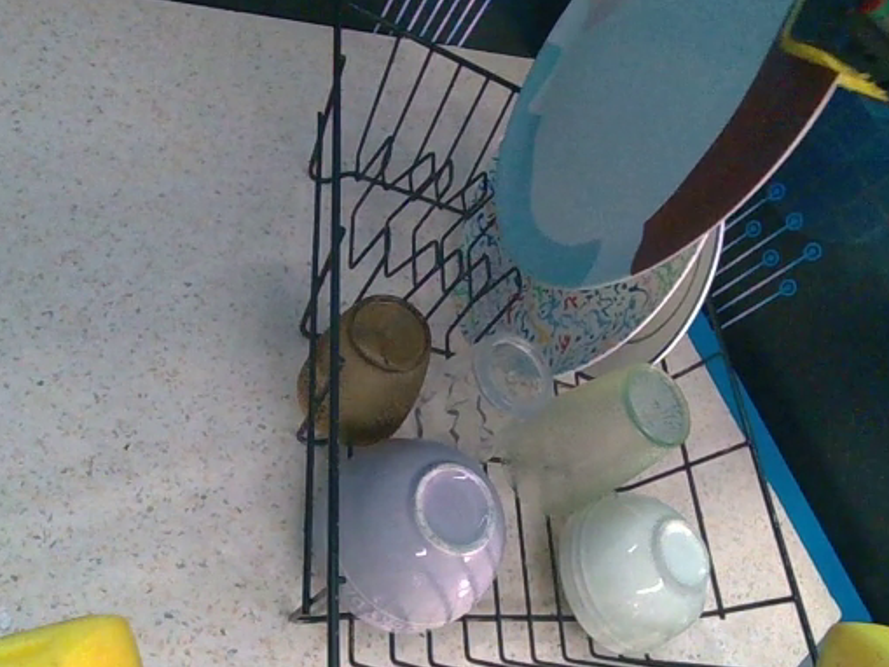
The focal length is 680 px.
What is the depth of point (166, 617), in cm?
35.1
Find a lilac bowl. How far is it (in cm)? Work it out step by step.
Location: (421, 533)
Endpoints: (421, 440), (421, 631)
Size in the image = 631 - 440 = 191 px
Actual size ≈ 10.4 cm
Depth = focal length × actual size / size in the image = 680 × 10.4 / 191 = 37.0 cm
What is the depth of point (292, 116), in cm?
55.0
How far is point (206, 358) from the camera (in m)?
0.42
